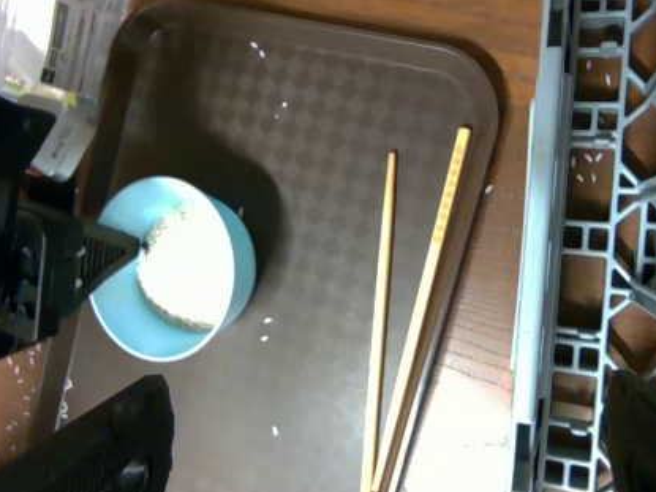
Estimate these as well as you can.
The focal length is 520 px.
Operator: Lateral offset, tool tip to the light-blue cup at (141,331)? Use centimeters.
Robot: left: 18.1
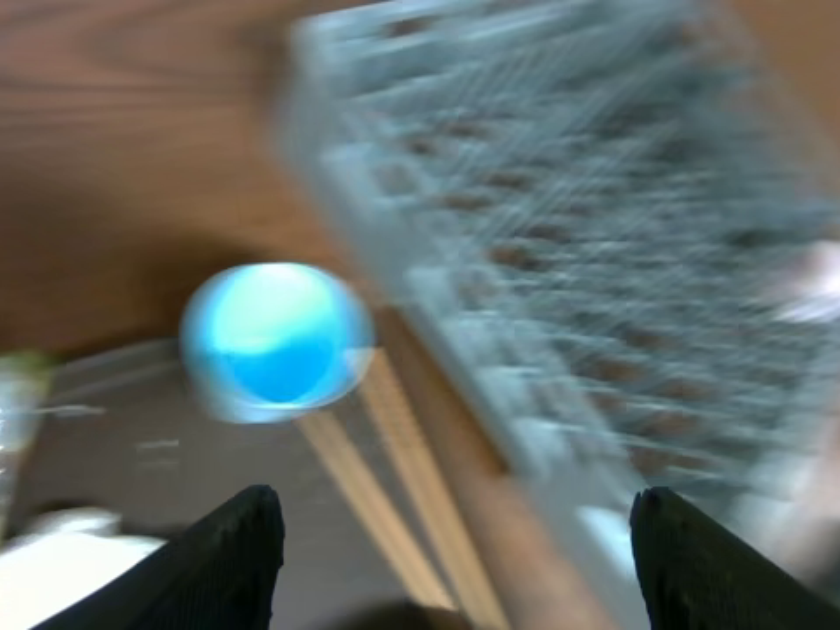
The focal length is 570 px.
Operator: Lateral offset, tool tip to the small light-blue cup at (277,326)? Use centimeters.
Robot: left: 10.1
